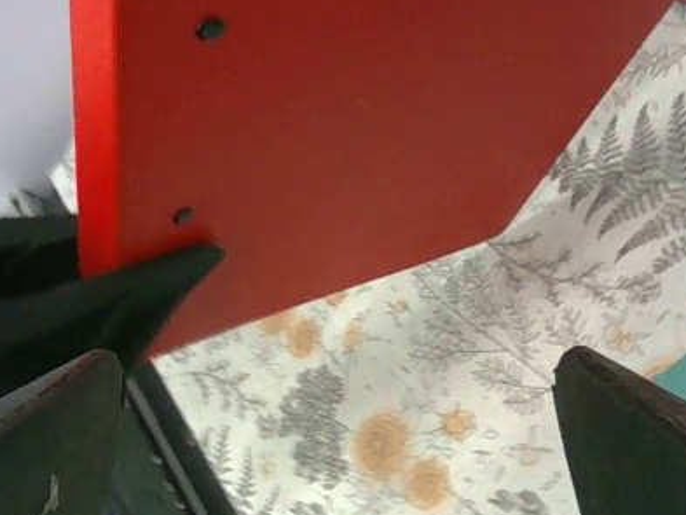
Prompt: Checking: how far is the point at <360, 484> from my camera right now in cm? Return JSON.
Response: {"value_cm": 45.3}

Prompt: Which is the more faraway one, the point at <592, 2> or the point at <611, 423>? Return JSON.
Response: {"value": "point at <592, 2>"}

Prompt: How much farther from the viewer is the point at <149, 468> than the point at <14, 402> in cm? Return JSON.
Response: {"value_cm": 46.9}

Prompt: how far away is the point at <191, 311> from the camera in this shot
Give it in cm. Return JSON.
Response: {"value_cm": 32.5}

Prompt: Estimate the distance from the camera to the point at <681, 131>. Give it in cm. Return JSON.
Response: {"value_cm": 40.7}

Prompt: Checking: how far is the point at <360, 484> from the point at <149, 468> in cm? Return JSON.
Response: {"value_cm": 20.6}

